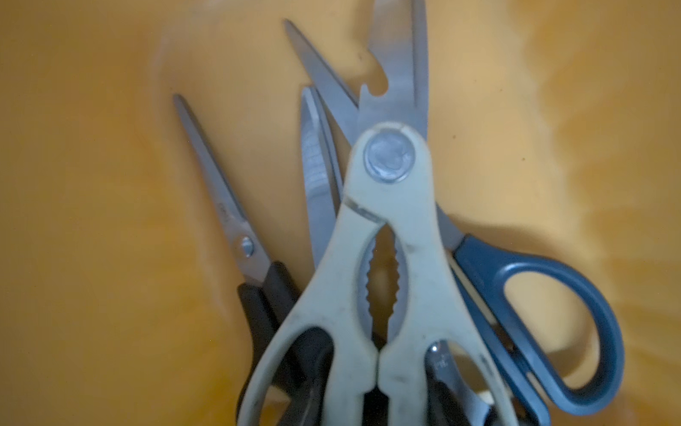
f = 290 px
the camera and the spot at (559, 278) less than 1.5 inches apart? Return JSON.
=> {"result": false}
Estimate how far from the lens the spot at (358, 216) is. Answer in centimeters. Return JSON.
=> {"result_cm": 7.9}
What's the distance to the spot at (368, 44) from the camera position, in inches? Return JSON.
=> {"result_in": 4.2}
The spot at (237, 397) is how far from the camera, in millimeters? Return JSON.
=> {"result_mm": 108}
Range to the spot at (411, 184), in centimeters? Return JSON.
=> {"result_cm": 7.7}
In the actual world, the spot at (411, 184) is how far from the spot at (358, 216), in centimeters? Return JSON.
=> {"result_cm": 1.6}
